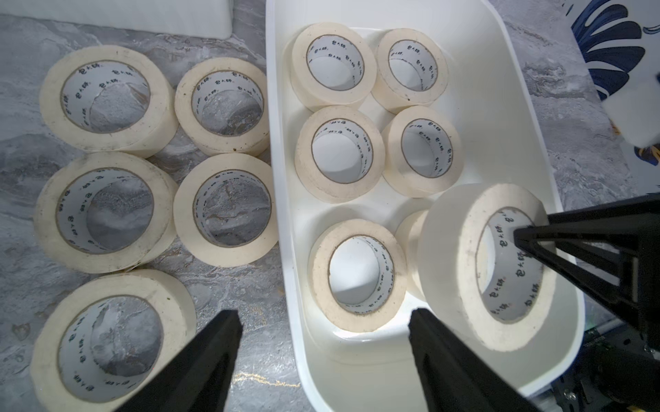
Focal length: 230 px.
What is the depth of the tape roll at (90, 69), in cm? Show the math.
True size ~ 11.3 cm
Edge pixels: (104, 150), (116, 46)
Size in the image = sqrt((116 - 104)**2 + (150 - 46)**2) = 105 px
Depth = focal length * true size / size in the image = 230 * 11.3 / 105 = 24.8 cm
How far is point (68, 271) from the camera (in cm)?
23.7
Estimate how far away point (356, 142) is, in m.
0.323
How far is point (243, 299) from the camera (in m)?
0.265
